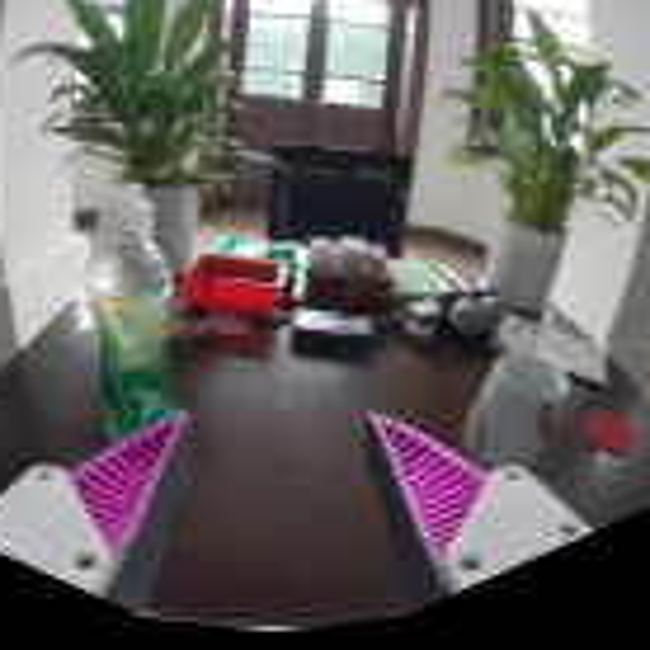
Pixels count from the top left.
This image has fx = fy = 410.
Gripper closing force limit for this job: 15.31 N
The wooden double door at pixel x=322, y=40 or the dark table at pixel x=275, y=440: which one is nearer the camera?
The dark table
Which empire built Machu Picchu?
The Inca Empire
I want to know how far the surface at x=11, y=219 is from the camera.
3.7 feet
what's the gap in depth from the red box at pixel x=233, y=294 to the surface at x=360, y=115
9.3 feet
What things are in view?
Bottle, cup, potted plants, red box, red disc, table, chair, door
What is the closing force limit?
15.31 N
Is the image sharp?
No, the image is rather blurry and low in detail.
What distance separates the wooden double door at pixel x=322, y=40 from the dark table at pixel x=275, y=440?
12.3 feet
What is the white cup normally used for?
Holding drinks
